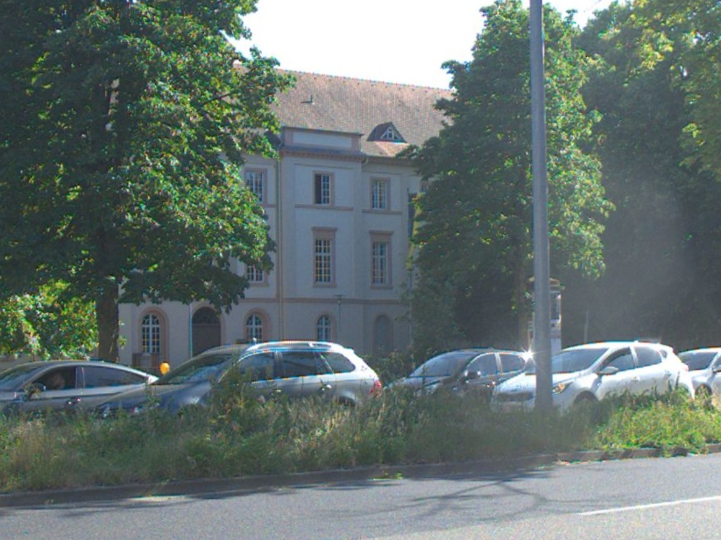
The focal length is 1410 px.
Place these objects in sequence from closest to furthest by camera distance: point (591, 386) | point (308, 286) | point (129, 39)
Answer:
point (591, 386) < point (129, 39) < point (308, 286)

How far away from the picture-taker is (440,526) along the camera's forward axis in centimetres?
1227

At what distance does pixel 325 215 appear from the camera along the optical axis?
80.2 metres

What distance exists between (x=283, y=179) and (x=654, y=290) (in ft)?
89.4

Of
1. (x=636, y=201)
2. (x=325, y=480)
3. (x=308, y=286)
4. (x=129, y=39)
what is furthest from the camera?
(x=308, y=286)

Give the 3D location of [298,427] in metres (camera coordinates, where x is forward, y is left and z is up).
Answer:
(16.72, 0.73, -1.78)

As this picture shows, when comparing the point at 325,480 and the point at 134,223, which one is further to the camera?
the point at 134,223

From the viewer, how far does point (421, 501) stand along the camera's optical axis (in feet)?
46.0

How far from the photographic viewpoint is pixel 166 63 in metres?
35.7

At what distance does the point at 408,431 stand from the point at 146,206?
770 inches

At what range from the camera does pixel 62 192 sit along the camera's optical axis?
3724cm

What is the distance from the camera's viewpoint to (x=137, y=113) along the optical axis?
35465 mm

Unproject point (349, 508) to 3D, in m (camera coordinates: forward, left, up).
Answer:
(13.43, 0.10, -2.18)

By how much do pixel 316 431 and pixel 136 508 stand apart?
3906 mm

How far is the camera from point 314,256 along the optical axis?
79626 mm

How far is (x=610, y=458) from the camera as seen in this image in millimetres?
19048

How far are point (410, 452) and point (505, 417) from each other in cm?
244

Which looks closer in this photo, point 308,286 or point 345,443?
point 345,443

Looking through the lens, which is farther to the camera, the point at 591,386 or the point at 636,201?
the point at 636,201

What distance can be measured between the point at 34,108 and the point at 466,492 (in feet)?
80.0

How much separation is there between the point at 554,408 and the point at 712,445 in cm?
266

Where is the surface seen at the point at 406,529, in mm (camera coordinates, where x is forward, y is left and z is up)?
(12185, -397, -2145)

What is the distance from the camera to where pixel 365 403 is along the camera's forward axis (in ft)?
59.8
